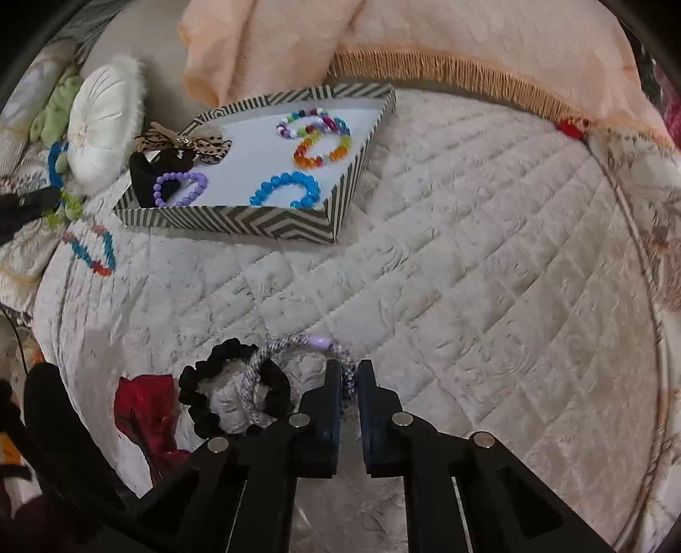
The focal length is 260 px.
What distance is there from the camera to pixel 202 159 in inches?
10.70

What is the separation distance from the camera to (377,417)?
86mm

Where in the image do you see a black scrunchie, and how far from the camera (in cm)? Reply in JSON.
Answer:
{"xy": [225, 391], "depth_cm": 13.9}

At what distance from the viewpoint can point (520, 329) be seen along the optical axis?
127 mm

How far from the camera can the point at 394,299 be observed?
0.496 ft

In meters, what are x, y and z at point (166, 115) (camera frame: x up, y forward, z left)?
(0.472, 0.422, 0.444)

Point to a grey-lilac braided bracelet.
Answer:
[294,374]

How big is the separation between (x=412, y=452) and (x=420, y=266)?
0.381 feet

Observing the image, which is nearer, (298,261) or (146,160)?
(298,261)

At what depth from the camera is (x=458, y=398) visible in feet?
0.390

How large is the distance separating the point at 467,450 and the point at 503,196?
19.3 centimetres

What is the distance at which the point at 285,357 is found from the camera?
0.145 meters

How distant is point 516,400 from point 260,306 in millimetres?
164

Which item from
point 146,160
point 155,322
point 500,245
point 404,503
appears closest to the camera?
point 404,503

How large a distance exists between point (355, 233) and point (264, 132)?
22.6cm

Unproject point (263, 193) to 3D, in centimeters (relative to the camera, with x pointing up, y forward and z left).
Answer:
(9.4, 20.8, 6.9)

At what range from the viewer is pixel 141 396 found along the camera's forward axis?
0.123 m

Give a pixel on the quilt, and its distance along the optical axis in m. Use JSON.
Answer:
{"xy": [468, 277], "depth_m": 0.148}

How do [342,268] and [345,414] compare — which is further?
[342,268]

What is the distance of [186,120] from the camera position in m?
0.442
